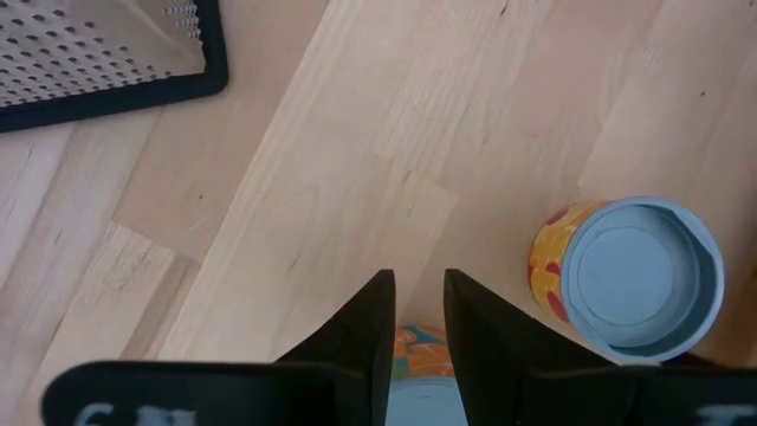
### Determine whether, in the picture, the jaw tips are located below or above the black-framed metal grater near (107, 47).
below

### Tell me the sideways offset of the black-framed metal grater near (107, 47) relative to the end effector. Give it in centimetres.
left: 10.6 cm

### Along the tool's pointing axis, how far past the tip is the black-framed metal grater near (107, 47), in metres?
roughly 0.048 m

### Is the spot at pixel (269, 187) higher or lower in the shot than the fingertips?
higher

